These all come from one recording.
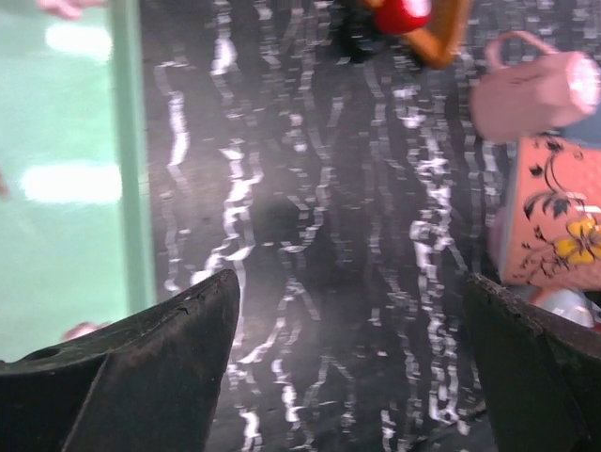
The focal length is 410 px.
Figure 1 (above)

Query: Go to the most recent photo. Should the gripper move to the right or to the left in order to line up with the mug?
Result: right
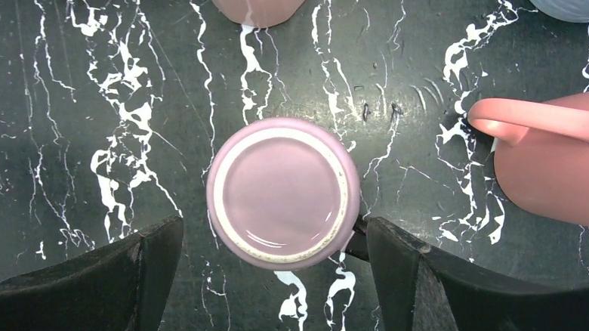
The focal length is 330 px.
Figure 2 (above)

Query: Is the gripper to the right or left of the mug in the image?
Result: left
